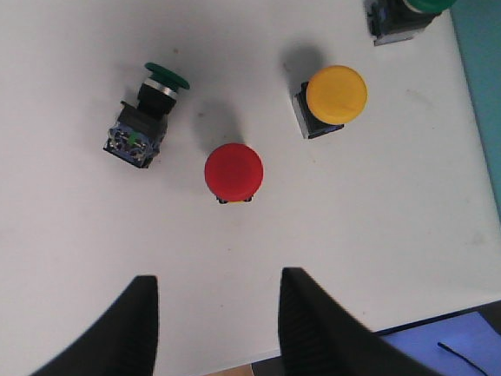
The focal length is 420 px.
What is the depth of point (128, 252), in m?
0.341
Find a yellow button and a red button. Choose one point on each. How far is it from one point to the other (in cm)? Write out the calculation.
Yellow button: at (336, 91), depth ≈ 26.9 cm
Red button: at (234, 171), depth ≈ 26.9 cm
Gap across the image ≈ 8.2 cm
Depth gap = 26.9 - 26.9 = 0.0 cm
Distance = √(gap across the image² + depth gap²) = √(8.2² + 0.0²) = 8.2 cm
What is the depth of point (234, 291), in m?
0.341
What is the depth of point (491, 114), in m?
0.318
